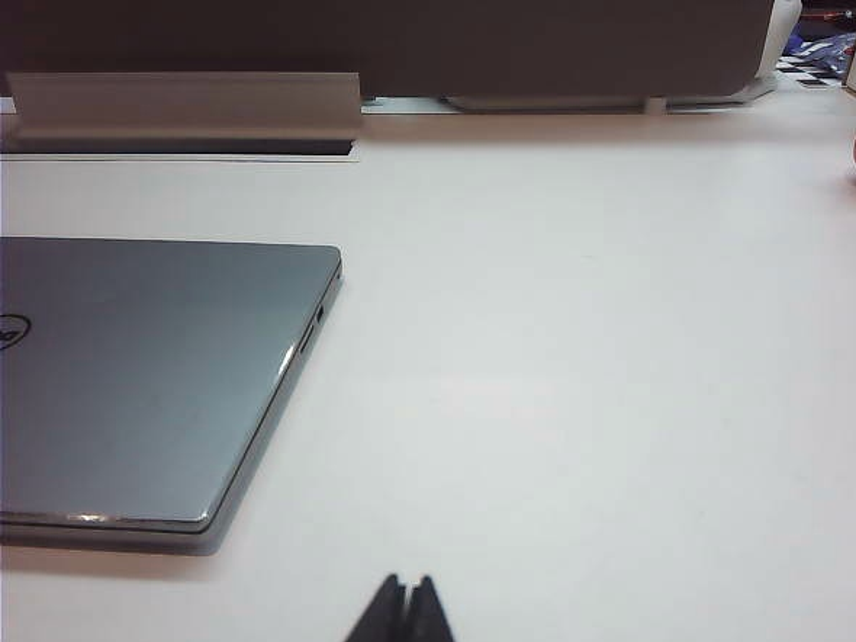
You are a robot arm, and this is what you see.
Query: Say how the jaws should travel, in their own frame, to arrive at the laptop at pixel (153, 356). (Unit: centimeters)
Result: You'd move 15.6 centimeters left, 9.6 centimeters down and 21.5 centimeters forward.
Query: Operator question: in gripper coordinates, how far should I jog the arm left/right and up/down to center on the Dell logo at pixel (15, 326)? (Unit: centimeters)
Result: Shift 24.0 centimeters left and 9.4 centimeters down.
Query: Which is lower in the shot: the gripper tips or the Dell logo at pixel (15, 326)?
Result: In the shot, the gripper tips appear lower than the Dell logo at pixel (15, 326).
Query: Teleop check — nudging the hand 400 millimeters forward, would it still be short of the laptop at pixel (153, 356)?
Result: No.
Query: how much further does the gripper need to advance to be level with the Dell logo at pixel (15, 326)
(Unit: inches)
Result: 9.4 inches forward.
